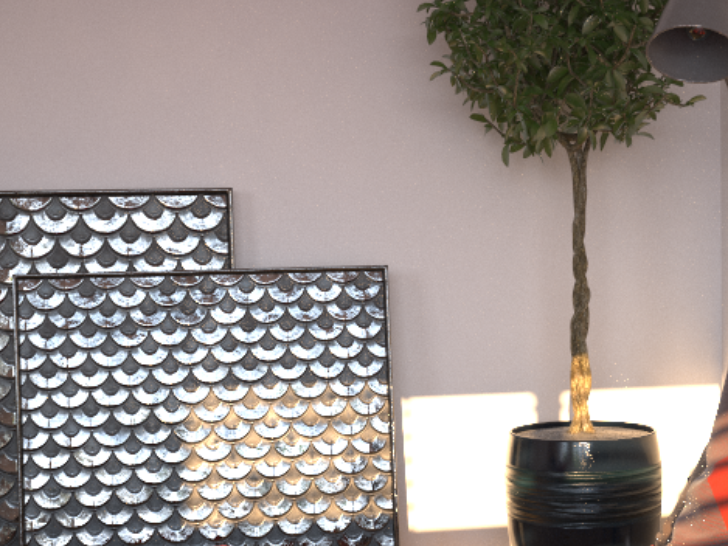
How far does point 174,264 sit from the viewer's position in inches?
154

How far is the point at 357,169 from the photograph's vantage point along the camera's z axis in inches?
160

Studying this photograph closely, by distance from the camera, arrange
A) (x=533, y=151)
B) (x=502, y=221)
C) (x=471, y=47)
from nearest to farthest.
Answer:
(x=471, y=47), (x=533, y=151), (x=502, y=221)

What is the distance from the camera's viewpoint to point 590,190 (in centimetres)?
415

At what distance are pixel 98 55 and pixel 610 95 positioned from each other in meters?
1.45

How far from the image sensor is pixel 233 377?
3.83 m

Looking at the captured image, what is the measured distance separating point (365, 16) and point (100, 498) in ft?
5.14

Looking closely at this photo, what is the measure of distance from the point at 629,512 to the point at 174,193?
153cm

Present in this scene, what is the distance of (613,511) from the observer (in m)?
3.58

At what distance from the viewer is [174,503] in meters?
3.77

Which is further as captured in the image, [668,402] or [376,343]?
[668,402]

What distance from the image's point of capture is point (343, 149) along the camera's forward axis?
405 cm

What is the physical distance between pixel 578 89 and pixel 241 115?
98 cm

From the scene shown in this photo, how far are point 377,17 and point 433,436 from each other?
49.1 inches

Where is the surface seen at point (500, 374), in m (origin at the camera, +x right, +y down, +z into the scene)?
(0.41, 0.31, 4.13)

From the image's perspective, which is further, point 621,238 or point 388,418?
point 621,238

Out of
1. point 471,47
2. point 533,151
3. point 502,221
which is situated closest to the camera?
point 471,47

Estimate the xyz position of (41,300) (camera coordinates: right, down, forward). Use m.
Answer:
(-0.87, 0.08, 3.79)

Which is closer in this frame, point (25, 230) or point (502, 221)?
point (25, 230)

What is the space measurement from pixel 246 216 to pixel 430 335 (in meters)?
0.65

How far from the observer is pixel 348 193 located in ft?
13.3

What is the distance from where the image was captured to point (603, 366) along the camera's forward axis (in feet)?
13.7

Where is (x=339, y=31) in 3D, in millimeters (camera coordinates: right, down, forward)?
(-69, -698, 4045)
